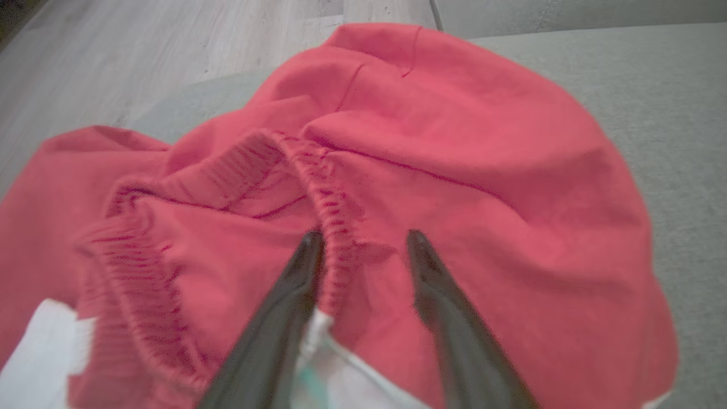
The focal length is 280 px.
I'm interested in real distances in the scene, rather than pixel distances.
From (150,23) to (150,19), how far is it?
4.2cm

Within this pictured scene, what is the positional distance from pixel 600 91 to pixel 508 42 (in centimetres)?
8.7

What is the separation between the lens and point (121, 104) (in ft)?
2.780

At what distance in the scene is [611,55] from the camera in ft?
0.698

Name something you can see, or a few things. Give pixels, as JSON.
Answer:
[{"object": "ribbed waistband", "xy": [334, 216]}]

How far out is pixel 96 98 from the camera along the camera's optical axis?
87.4 centimetres

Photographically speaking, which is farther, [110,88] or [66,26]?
[66,26]

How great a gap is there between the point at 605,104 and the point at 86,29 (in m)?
1.790

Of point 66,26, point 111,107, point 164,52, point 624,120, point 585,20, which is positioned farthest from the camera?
point 66,26

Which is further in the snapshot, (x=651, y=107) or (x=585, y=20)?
(x=585, y=20)

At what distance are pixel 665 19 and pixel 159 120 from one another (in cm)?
58.1

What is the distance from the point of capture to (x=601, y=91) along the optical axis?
0.619ft

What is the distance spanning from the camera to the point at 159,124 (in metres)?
0.221

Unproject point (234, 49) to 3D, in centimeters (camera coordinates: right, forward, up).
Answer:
(-43.4, 91.0, 55.9)

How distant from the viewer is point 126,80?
897 millimetres

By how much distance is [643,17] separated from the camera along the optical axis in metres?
0.319

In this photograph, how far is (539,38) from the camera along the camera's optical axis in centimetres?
23.7

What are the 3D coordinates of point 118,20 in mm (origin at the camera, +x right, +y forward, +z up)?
(-1036, 1101, 831)
